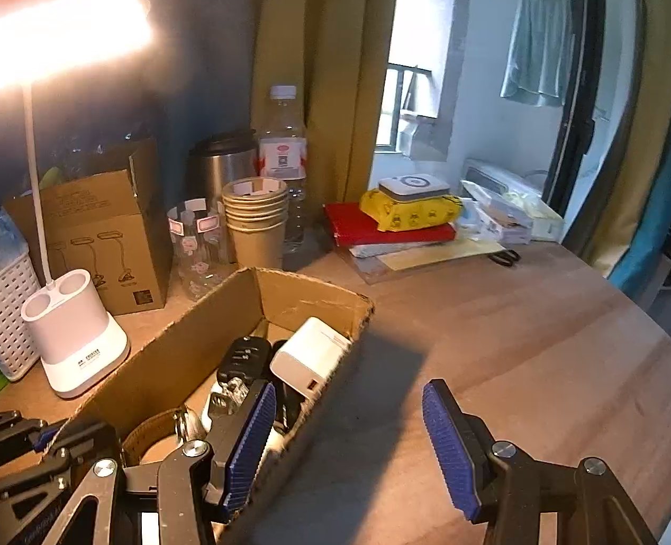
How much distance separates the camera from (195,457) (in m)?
0.069

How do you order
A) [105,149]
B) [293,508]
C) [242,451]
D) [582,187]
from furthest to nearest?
1. [582,187]
2. [105,149]
3. [293,508]
4. [242,451]

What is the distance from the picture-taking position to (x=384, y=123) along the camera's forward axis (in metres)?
2.187

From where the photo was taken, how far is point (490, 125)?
2.089 metres

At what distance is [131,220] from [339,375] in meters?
0.248

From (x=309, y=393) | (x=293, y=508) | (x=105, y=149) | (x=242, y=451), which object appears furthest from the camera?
(x=105, y=149)

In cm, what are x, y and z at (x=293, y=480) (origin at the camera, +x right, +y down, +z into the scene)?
(-3.1, 14.4, 19.4)

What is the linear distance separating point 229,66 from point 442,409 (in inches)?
16.32

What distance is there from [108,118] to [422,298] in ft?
1.433

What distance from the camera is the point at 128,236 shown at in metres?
0.286

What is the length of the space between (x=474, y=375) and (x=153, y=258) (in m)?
0.351

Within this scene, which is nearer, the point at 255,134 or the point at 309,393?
the point at 309,393

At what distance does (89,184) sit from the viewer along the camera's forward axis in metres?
0.227

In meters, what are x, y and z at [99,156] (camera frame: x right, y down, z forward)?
(-0.270, -0.138, 0.285)

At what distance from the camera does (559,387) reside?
26.0 cm

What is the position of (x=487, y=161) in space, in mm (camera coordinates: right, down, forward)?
(1164, -884, 2247)

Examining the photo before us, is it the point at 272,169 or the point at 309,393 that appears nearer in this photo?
the point at 309,393

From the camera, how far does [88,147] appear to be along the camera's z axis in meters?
0.284

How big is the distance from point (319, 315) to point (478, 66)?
236.1 cm

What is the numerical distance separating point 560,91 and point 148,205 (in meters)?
1.794

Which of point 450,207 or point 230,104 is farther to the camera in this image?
point 450,207

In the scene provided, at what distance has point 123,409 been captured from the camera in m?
0.184

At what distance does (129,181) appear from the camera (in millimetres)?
244
